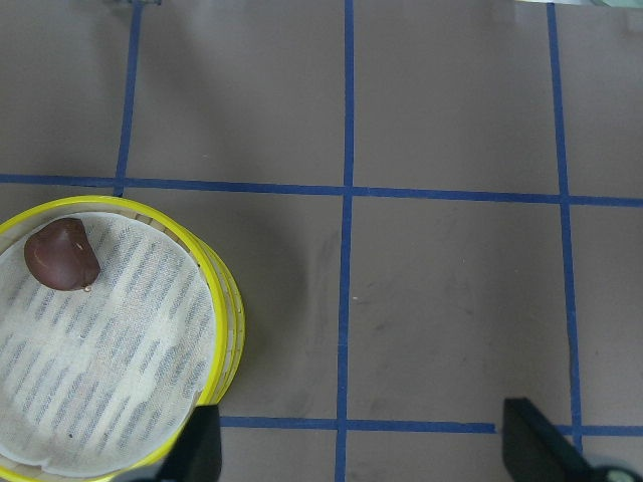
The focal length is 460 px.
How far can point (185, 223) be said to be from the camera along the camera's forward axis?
19.14 inches

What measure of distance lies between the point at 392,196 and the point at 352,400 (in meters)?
0.21

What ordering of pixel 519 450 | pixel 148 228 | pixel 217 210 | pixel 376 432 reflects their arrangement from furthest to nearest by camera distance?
pixel 217 210, pixel 376 432, pixel 148 228, pixel 519 450

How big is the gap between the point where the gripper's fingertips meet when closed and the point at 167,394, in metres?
0.28

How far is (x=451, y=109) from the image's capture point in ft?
1.69

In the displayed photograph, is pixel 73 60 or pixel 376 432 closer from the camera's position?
pixel 376 432

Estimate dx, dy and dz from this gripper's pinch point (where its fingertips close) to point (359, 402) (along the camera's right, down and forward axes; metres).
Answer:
(0.021, 0.103, 0.302)

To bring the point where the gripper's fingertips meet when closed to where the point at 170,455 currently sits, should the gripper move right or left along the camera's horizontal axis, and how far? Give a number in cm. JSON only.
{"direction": "left", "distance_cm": 5.0}

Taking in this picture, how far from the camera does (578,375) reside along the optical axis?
471 millimetres

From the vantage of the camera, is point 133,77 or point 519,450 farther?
point 133,77

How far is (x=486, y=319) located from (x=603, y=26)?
37.2 centimetres

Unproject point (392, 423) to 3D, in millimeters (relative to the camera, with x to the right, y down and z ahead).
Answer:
(64, 183, 459)

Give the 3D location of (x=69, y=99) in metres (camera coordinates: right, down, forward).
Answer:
(-0.280, -0.150, 0.503)

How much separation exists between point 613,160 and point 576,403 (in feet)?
0.87

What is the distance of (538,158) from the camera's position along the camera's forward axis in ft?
1.67

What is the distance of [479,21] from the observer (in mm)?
534

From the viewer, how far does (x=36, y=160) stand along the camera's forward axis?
1.613 ft

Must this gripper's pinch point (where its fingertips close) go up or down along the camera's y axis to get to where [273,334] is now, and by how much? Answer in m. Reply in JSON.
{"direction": "down", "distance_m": 0.038}

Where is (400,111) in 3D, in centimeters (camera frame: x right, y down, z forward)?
(8.0, -13.9, 51.3)

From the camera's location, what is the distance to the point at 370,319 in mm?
475

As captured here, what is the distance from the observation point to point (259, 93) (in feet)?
1.68

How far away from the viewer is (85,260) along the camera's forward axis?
376 mm

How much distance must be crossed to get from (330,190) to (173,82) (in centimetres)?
21.0

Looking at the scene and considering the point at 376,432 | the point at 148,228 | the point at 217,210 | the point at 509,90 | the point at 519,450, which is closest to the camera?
the point at 519,450

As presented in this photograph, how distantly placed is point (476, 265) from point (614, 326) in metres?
0.15

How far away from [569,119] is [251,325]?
41.4 cm

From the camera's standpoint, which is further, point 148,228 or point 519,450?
point 148,228
